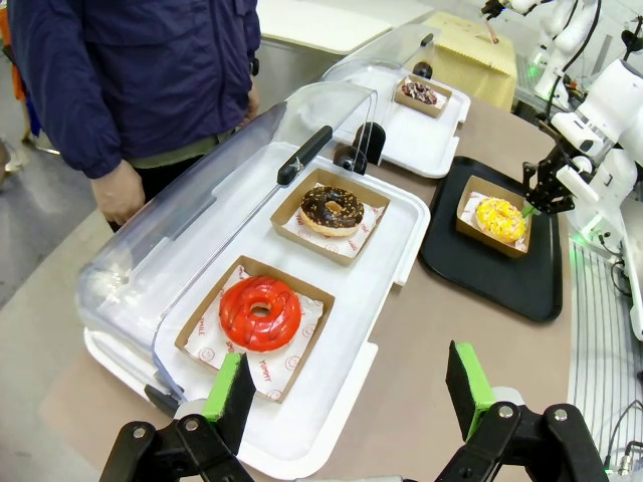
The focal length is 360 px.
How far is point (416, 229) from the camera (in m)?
0.540
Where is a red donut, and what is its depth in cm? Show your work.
Location: (253, 331)
Edges: (219, 314), (300, 314)
Size in pixels = 300 - 219 = 81 px
True size ≈ 9.2 cm
Depth = focal length × true size / size in pixels = 360 × 9.2 / 81 = 40.9 cm
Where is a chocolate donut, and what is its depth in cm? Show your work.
Location: (332, 210)
Edges: (302, 201), (361, 220)
Size in pixels = √((361 - 302)² + (220 - 201)²) = 62 px
True size ≈ 8.9 cm
Depth = focal length × true size / size in pixels = 360 × 8.9 / 62 = 51.7 cm
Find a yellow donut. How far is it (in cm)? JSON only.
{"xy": [498, 218], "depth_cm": 55.7}
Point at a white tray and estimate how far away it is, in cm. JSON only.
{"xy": [291, 436], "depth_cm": 33.8}
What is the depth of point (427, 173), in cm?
63.4
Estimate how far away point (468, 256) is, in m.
0.546
